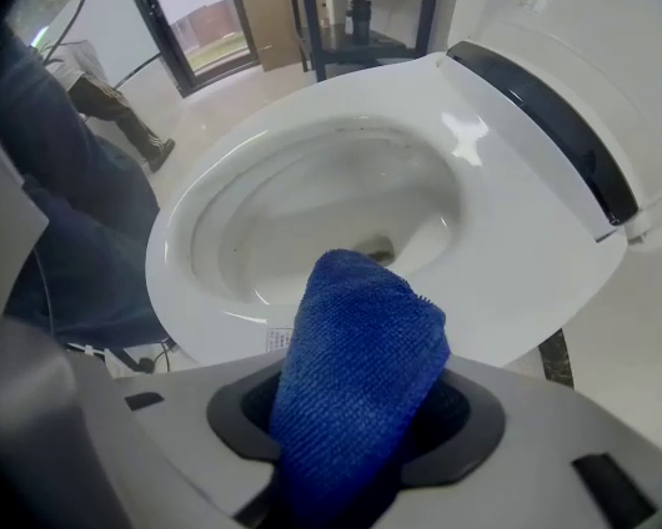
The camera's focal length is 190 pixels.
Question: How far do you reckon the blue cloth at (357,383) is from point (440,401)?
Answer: ~3.5 cm.

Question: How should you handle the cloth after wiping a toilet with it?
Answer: Keep it off clean surfaces

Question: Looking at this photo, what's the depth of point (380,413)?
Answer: ~4.9 cm.

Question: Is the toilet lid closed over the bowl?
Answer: No, the bowl is open to view.

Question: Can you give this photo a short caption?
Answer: Gripper holding a blue cloth over a toilet

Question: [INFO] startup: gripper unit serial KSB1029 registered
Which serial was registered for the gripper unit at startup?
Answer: KSB1029

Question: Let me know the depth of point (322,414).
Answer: ~4.9 cm.

